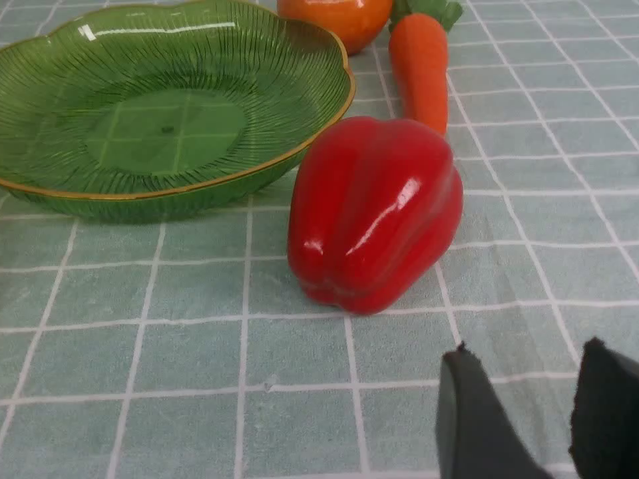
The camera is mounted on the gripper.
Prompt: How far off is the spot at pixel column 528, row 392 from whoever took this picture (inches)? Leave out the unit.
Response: 9.9

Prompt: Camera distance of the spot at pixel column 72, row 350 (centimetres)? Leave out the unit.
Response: 26.9

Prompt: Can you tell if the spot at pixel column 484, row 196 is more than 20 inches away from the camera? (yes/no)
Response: no

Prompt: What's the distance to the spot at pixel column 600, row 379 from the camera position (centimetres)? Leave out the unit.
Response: 10.9

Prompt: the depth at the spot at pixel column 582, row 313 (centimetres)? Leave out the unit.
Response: 28.3

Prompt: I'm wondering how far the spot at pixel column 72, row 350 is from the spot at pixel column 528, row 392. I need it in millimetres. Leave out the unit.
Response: 198

